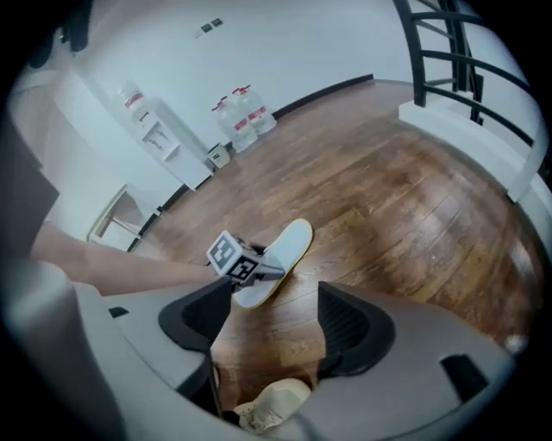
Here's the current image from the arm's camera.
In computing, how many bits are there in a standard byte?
Eight bits

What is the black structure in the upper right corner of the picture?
A metal railing

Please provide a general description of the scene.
The photograph is a wide-angle view of an indoor room with pale walls and wood-patterned flooring. A pale, elongated object with a rounded end lies near the centre beside a device bearing black-and-white square markers, and large plastic bottles stand against the wall. Part of a gripper with dark pads occupies the foreground, and a light-coloured shoe is visible at the bottom.

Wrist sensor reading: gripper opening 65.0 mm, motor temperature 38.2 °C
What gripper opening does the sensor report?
65.0 mm

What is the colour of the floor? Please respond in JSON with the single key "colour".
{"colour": "brown"}

depth of the slipper seen at x=282, y=254
(Unit: centimetres) Roughly is fine.
approximately 41 centimeters

